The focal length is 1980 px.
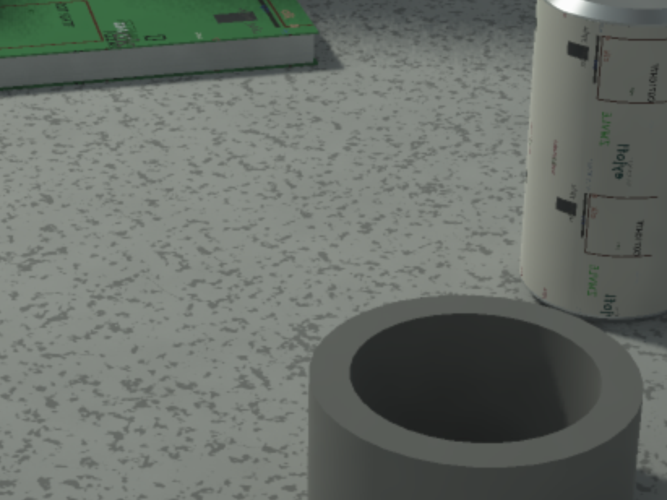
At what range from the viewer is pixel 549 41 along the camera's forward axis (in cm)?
69.1

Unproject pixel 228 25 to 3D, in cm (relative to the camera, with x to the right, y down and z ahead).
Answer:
(-5.0, -10.7, 94.5)

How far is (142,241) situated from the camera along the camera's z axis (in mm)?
779

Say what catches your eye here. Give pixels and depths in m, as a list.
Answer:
- book [107,21]: 0.946 m

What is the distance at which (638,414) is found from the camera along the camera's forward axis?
23.01 inches

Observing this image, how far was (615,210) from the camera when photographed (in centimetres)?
70.1

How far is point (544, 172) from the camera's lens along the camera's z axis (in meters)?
0.71

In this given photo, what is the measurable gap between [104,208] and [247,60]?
0.16m

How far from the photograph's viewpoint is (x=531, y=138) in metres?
0.72

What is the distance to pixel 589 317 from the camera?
0.72 m

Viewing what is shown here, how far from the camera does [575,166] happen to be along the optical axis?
0.70 m

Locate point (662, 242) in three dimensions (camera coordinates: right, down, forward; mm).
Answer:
(118, -3, 710)
